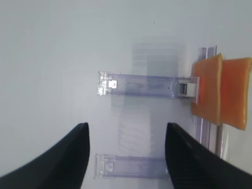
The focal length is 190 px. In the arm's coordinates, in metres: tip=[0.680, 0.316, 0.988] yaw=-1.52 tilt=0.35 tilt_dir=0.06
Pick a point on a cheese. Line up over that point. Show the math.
Cheese: pixel (215, 90)
Going straight down, the gripper lands at: (126, 100)
Offset right in the image ≈ 0.106 m
Offset up in the image ≈ 0.020 m
Image right, in the arm's axes = (cos(yaw), sin(yaw)) = (cos(-1.52), sin(-1.52)) = (0.051, -0.999)
Image up, in the arm's axes = (-sin(yaw), cos(yaw)) = (0.999, 0.051)
Move = offset right × image right + offset up × image up = 0.106 × (0.051, -0.999) + 0.020 × (0.999, 0.051) = (0.025, -0.105) m
Target = tip + move = (0.680, 0.316) + (0.025, -0.105) = (0.705, 0.211) m
Length of the move = √(0.025² + (-0.105)²) = 0.108 m
Lined up already (within 0.02 m)? 0.108 ≥ 0.02, so no
